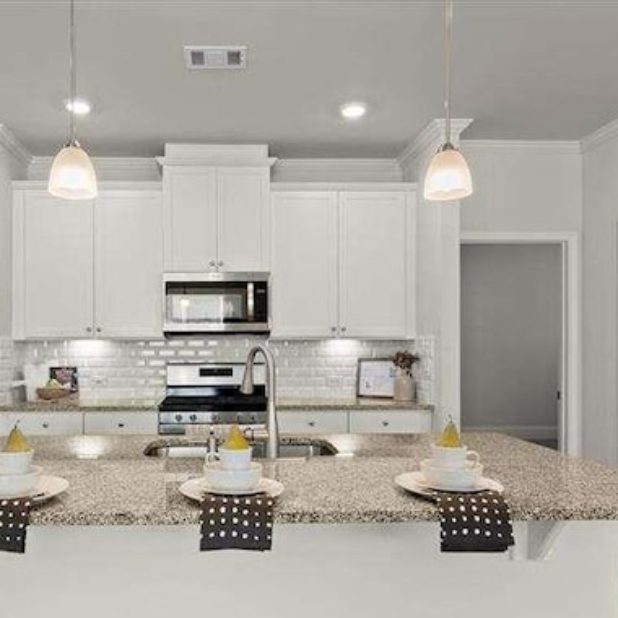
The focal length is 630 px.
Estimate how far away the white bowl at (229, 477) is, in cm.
144.6
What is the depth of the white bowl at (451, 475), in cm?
147.0
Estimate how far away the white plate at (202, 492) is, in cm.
149.4
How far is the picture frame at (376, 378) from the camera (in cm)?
445.3
